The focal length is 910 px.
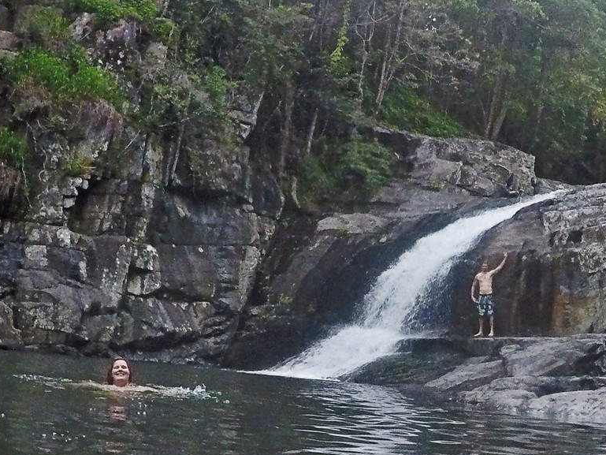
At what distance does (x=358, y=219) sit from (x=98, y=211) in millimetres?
6378

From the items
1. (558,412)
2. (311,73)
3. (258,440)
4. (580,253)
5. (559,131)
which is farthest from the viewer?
(559,131)

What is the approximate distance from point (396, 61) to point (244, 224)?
26.9ft

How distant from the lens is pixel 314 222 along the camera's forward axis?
22666mm

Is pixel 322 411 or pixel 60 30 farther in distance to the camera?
pixel 60 30

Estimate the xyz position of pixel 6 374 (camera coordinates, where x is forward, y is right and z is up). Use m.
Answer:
(10.46, -3.36, -1.66)

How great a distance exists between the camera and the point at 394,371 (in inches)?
584

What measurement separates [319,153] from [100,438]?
19.2 meters

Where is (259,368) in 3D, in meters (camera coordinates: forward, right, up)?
(18.20, -0.86, -2.82)

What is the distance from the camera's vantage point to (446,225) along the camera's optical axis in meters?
20.6

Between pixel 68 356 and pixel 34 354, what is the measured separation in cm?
116

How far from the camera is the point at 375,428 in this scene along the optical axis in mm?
7755

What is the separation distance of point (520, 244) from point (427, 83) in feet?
39.2

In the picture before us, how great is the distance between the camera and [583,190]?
20437 millimetres

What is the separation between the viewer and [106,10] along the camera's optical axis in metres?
20.5

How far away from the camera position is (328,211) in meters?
23.2

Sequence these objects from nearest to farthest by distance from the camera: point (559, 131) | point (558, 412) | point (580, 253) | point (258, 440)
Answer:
point (258, 440)
point (558, 412)
point (580, 253)
point (559, 131)

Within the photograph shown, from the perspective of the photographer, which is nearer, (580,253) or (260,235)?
(580,253)

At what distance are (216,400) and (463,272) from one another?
31.6 ft

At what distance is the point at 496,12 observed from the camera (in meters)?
28.5

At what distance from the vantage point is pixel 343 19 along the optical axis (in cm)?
2545

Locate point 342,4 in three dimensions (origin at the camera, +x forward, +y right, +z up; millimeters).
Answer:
(25653, 1120, 6340)
